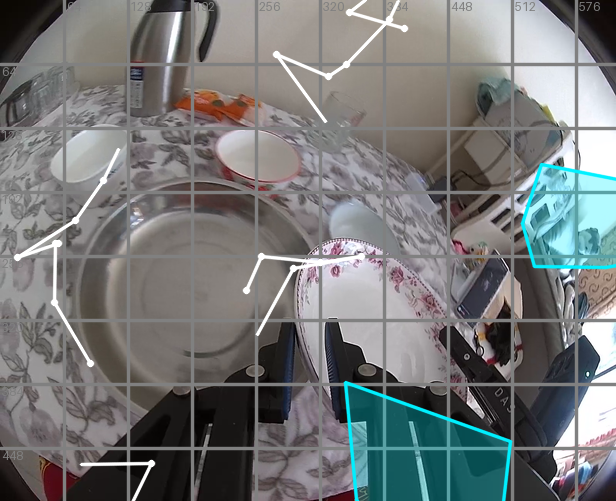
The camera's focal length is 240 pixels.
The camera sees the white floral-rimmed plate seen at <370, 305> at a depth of 20.5 centimeters.
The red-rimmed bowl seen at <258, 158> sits 32.2 centimeters from the camera.
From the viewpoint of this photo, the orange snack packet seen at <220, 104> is 33.4 centimeters away.
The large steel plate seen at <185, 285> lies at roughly 19.7 centimeters from the camera.
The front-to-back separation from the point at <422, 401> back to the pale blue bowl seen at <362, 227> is 26.0 centimeters.
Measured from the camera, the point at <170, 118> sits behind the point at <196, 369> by 15.0 centimeters.
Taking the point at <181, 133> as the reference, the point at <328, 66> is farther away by 10.3 centimeters.
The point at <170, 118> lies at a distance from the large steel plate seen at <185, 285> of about 33.9 centimeters.
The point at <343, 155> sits 46.6 centimeters from the camera.
